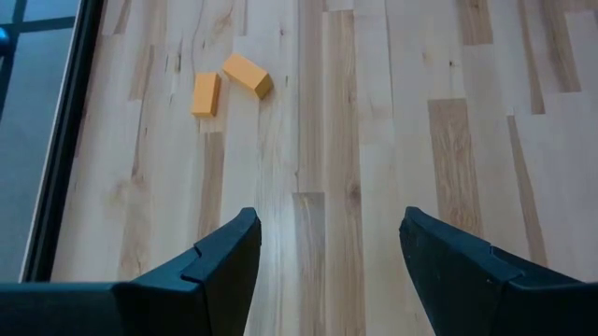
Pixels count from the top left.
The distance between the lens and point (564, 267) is 32 centimetres.
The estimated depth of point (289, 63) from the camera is 42 centimetres.
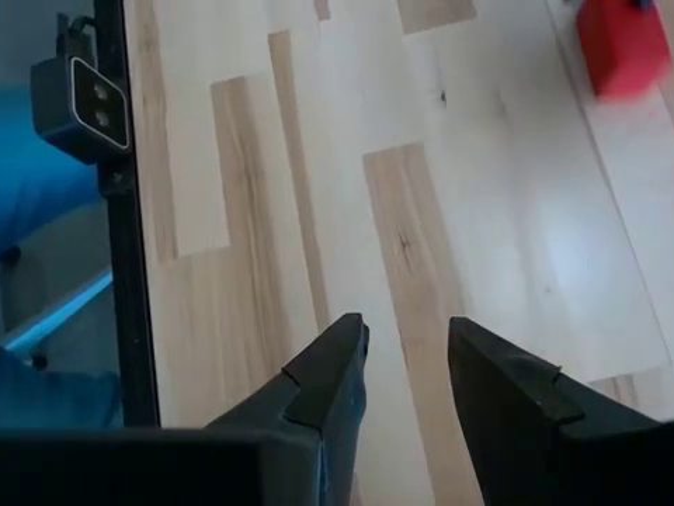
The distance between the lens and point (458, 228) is 26 centimetres.
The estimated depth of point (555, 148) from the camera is 26 centimetres.
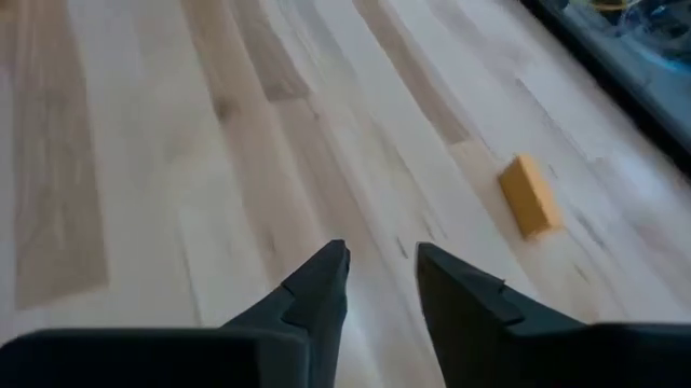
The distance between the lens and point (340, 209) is 26 centimetres.
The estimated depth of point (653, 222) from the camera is 31 centimetres.
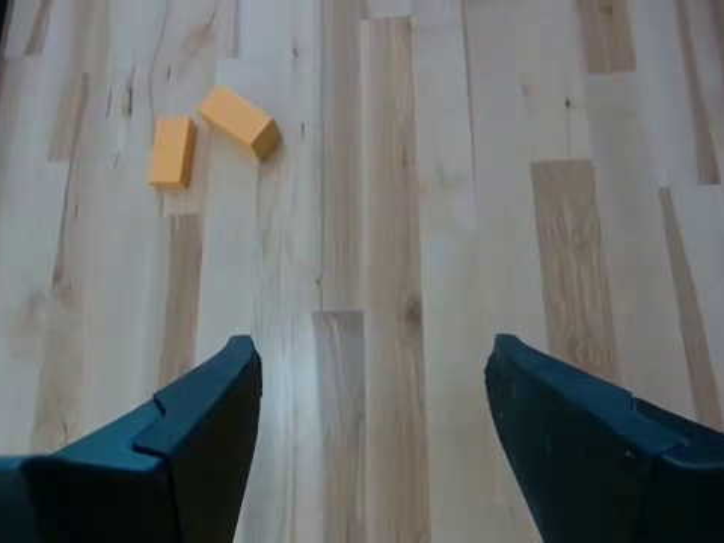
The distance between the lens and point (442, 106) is 41 centimetres.
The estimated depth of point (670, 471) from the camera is 6 centimetres.
